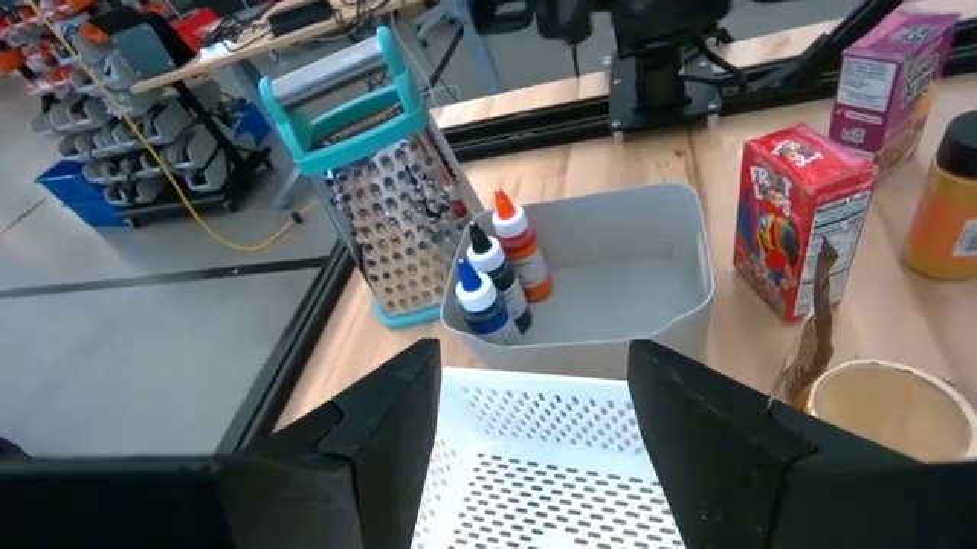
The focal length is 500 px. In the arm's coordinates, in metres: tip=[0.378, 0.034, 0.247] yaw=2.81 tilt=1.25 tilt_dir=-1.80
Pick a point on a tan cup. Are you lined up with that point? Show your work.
Tan cup: at (890, 403)
Spot straight below the gripper: below the picture
Error right in the picture ≈ 0.131 m
Error up in the picture ≈ 0.060 m
Picture right, in the arm's axes = (cos(yaw), sin(yaw)) = (cos(2.81), sin(2.81)) = (-0.946, 0.326)
Picture up, in the arm's axes = (-sin(yaw), cos(yaw)) = (-0.326, -0.946)
Move = error right * picture right + error up * picture up = 0.131 * (-0.946, 0.326) + 0.060 * (-0.326, -0.946) = (-0.143, -0.014) m
New position = tip + move = (0.378, 0.034) + (-0.143, -0.014) = (0.235, 0.020) m
Distance to move = sqrt((-0.143)^2 + (-0.014)^2) = 0.144 m
Lined up (within 0.02 m)? 0.144 >= 0.02, so no
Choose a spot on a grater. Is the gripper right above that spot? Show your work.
Grater: at (371, 153)
Spot straight below the gripper: below the picture
Error right in the picture ≈ -0.125 m
Error up in the picture ≈ 0.289 m
Picture right, in the arm's axes = (cos(yaw), sin(yaw)) = (cos(2.81), sin(2.81)) = (-0.946, 0.326)
Picture up, in the arm's axes = (-sin(yaw), cos(yaw)) = (-0.326, -0.946)
Move = error right * picture right + error up * picture up = -0.125 * (-0.946, 0.326) + 0.289 * (-0.326, -0.946) = (0.024, -0.314) m
New position = tip + move = (0.378, 0.034) + (0.024, -0.314) = (0.402, -0.280) m
Distance to move = sqrt(0.024^2 + (-0.314)^2) = 0.315 m
Lined up (within 0.02 m)? 0.315 >= 0.02, so no
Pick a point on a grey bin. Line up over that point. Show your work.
Grey bin: at (622, 238)
Spot straight below the gripper: below the picture
Error right in the picture ≈ 0.051 m
Error up in the picture ≈ 0.294 m
Picture right, in the arm's axes = (cos(yaw), sin(yaw)) = (cos(2.81), sin(2.81)) = (-0.946, 0.326)
Picture up, in the arm's axes = (-sin(yaw), cos(yaw)) = (-0.326, -0.946)
Move = error right * picture right + error up * picture up = 0.051 * (-0.946, 0.326) + 0.294 * (-0.326, -0.946) = (-0.144, -0.261) m
New position = tip + move = (0.378, 0.034) + (-0.144, -0.261) = (0.234, -0.227) m
Distance to move = sqrt((-0.144)^2 + (-0.261)^2) = 0.298 m
Lined up before moving (within 0.02 m)? 0.298 >= 0.02, so no
